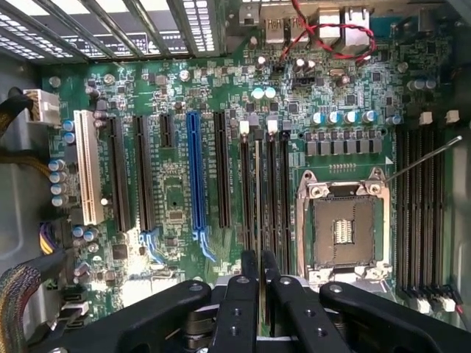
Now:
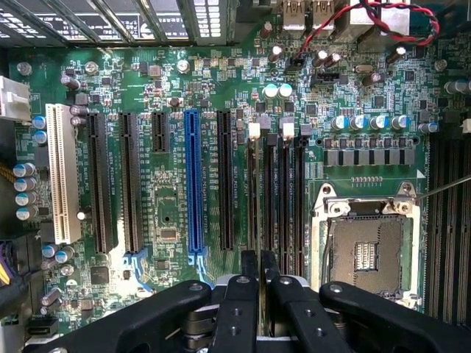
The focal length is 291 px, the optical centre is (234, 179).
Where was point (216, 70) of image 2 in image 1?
[212, 78]
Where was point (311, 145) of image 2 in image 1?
[294, 139]
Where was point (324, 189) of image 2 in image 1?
[306, 175]
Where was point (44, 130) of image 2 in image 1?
[72, 132]
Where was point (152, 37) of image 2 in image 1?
[158, 52]
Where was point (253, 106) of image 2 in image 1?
[244, 106]
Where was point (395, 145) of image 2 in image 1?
[366, 137]
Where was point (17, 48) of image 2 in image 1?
[48, 65]
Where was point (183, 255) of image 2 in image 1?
[189, 234]
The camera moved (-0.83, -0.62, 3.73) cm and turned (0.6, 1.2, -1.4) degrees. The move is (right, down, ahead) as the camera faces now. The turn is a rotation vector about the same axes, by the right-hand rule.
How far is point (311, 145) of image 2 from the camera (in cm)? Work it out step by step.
Match in image 1: (294, 139)
Lens distortion: small
Corrected for the turn = (294, 139) rotated by (-0.6, -1.2, 1.4) degrees = (289, 144)
Disparity in x = 289 - 311 = -22 px
Pixels from centre = 289 - 234 = 55 px
Depth = (focal length · move right - pixels from centre · move ahead) / disparity = (291 · (-0.83) - 55 · 3.73) / (-22) = (-241.53 - 205.15) / (-22) = -446.68 / (-22) = 20.3 cm
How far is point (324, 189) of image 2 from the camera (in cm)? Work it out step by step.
Match in image 1: (306, 175)
Lens distortion: small
Corrected for the turn = (306, 175) rotated by (-0.6, -1.2, 1.4) degrees = (300, 180)
Disparity in x = 300 - 324 = -24 px
Pixels from centre = 300 - 234 = 66 px
Depth = (focal length · move right - pixels from centre · move ahead) / disparity = (291 · (-0.83) - 66 · 3.73) / (-24) = (-241.53 - 246.18) / (-24) = -487.71 / (-24) = 20.3 cm
